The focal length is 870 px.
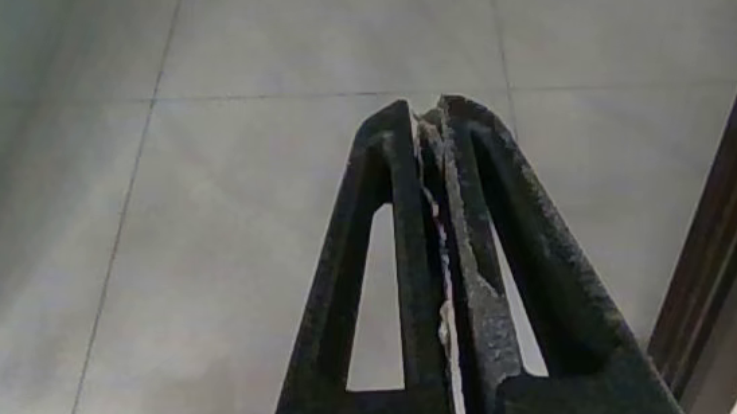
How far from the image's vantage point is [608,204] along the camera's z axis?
1315 millimetres

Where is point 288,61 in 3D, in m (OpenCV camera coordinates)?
(-0.144, -0.263, 1.532)

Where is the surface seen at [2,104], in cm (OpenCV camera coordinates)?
(-64.3, -18.1, 149.0)

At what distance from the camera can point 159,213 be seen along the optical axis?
1.332m

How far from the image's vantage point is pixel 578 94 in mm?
1457

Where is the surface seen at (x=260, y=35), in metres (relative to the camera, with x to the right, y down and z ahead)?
(-0.201, -0.319, 1.576)

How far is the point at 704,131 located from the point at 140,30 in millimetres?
1016

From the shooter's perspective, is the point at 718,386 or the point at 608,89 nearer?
the point at 718,386

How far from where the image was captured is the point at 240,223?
131.3cm

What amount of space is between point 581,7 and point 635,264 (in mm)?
568

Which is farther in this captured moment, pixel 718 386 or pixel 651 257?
pixel 651 257

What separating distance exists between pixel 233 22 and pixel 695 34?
0.845 meters

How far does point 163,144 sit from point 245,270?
29.7cm

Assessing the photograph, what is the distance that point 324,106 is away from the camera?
1.459m

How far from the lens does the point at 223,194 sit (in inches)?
53.18

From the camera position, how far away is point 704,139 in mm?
1381

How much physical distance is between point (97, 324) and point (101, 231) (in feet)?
0.534

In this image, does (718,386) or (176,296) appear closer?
(718,386)

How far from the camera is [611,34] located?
1.542 metres

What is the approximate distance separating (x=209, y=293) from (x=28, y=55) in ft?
2.135

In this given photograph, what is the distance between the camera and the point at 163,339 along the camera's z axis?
1198mm
